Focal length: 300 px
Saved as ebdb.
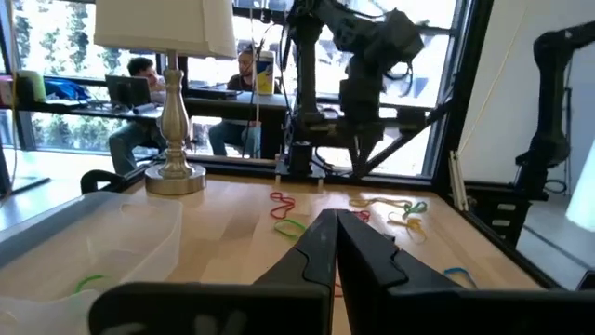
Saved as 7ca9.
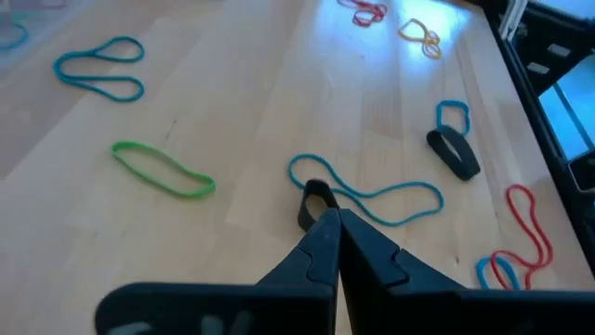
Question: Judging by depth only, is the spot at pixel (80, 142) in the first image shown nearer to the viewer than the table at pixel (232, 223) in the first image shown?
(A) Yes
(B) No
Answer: B

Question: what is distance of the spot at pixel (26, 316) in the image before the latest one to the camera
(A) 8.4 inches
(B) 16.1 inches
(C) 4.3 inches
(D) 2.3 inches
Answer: A

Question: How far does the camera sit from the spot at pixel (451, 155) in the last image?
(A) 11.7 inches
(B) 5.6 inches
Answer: A

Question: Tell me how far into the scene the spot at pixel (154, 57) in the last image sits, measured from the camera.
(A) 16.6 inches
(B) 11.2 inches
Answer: B

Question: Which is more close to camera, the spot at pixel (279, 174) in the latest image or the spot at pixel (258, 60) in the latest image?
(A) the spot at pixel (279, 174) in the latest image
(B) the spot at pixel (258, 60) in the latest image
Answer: A

